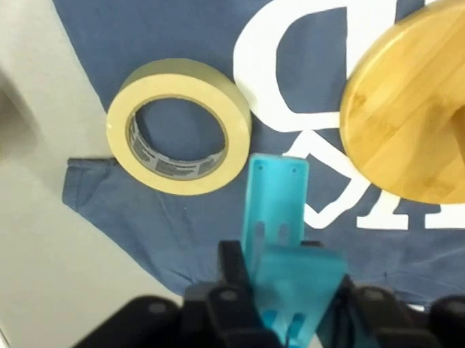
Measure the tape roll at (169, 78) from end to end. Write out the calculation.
Physical size ≈ 11.4 cm
Edge pixels: (107, 127), (250, 127)
Size in pixels = 250 − 107 = 143 px
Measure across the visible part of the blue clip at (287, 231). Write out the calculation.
Physical size ≈ 6.0 cm
Edge pixels: (270, 155), (312, 337)
Size in pixels = √((312 − 270)² + (337 − 155)²) = 187 px
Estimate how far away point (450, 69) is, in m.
0.315
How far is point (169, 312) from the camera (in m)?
0.118
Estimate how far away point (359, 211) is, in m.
0.430
